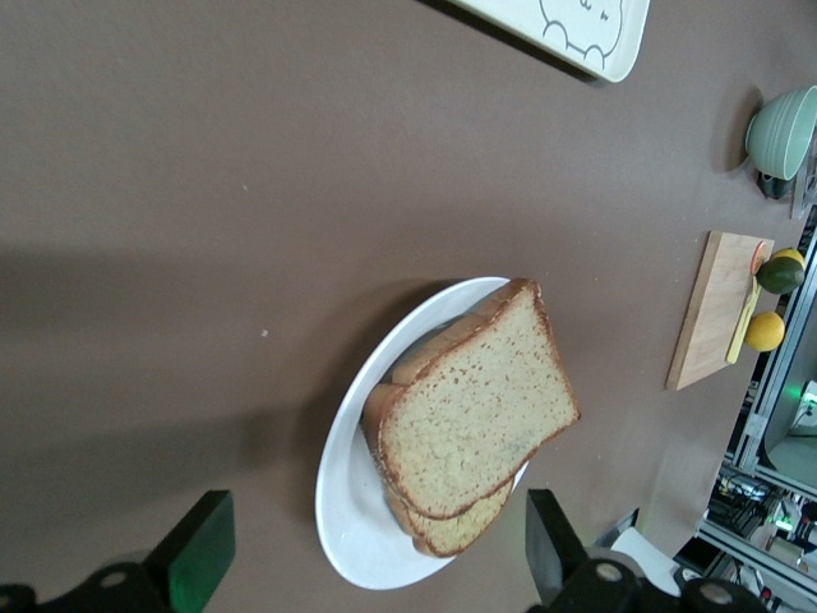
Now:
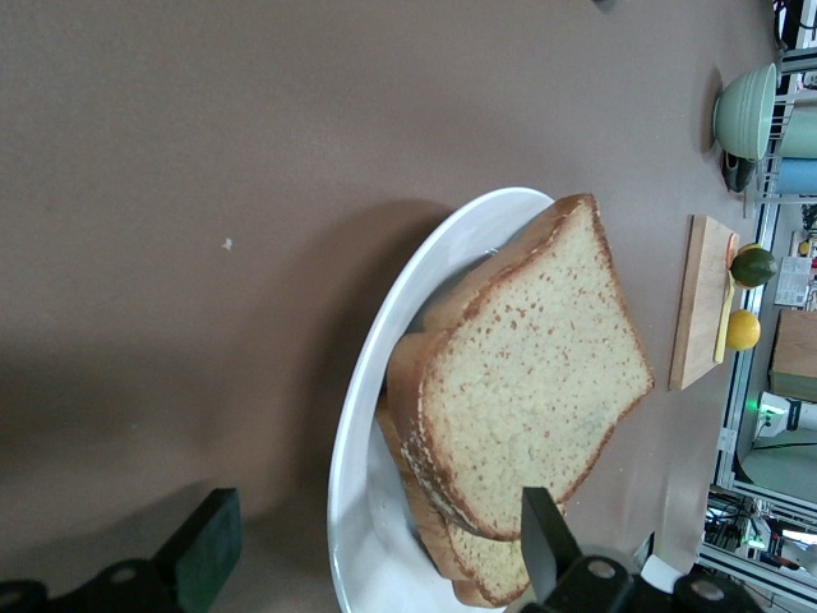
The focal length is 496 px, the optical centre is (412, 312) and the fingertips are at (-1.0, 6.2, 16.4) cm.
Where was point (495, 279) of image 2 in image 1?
[444, 350]
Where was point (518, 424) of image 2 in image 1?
[454, 446]
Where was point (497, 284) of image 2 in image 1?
[444, 354]
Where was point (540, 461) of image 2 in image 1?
[469, 470]
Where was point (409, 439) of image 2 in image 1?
[373, 453]
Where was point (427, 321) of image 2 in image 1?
[394, 375]
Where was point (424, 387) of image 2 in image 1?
[383, 424]
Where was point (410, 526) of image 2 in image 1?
[384, 498]
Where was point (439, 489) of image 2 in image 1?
[391, 485]
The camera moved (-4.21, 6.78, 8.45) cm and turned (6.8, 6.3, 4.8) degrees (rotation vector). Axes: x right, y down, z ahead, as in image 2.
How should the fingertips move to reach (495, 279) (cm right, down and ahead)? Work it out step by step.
Match in image 1: (444, 350)
Lens distortion: small
With the camera's turn undone = (444, 350) rotated by (-6.8, -6.3, -4.8) degrees = (395, 409)
Disparity in y = 409 - 279 = 130 px
Pixels from centre = 409 - 312 = 97 px
Depth = (focal length * move down - pixels from centre * move ahead) / disparity = (496 * 6.78 - 97 * 8.45) / 130 = (3362.88 - 819.65) / 130 = 2543.23 / 130 = 19.6 cm
Right of the camera = (x - centre x) * depth / focal length = (495 - 412) * 19.6 / 496 = 3.3 cm
Down from the camera = (y - centre y) * depth / focal length = (279 - 312) * 19.6 / 496 = -1.3 cm
From the fingertips = (right, down, depth) - fingertips = (3.3, -1.3, 19.6) - (-1.0, 6.2, 16.4) = (4.3, -7.5, 3.2) cm
If I closed now, would that point be between the fingertips? no
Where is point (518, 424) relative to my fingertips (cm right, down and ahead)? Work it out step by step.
Match in image 1: (454, 446)
Lens distortion: small
With the camera's turn undone = (454, 446) rotated by (-6.8, -6.3, -4.8) degrees = (414, 509)
Disparity in x = 414 - 518 = -104 px
Pixels from centre = 414 - 412 = 2 px
Depth = (focal length * move right - pixels from centre * move ahead) / disparity = (496 * (-4.21) - 2 * 8.45) / (-104) = (-2088.16 - 16.9) / (-104) = -2105.06 / (-104) = 20.2 cm
Right of the camera = (x - centre x) * depth / focal length = (518 - 412) * 20.2 / 496 = 4.3 cm
Down from the camera = (y - centre y) * depth / focal length = (424 - 312) * 20.2 / 496 = 4.6 cm
From the fingertips = (right, down, depth) - fingertips = (4.3, 4.6, 20.2) - (-1.0, 6.2, 16.4) = (5.3, -1.6, 3.8) cm
If I closed now, would that point be between the fingertips? no
